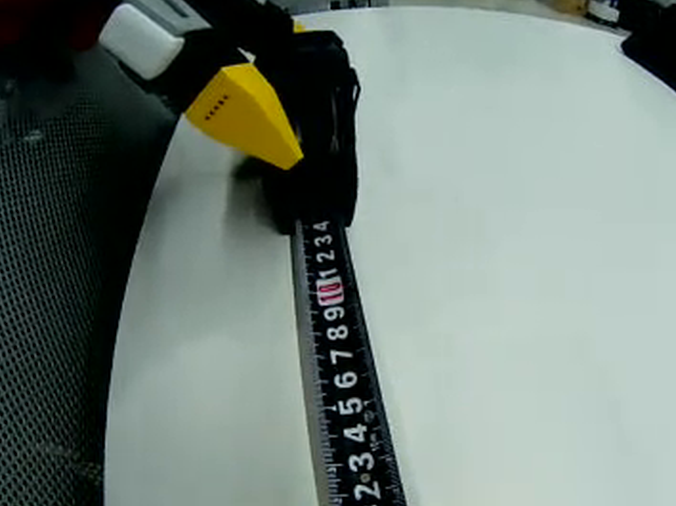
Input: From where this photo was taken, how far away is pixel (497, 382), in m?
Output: 0.142
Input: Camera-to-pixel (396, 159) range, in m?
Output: 0.239
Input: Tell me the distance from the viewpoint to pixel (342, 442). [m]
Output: 0.119
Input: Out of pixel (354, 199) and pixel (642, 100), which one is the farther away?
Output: pixel (642, 100)
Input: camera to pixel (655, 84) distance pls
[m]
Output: 0.368
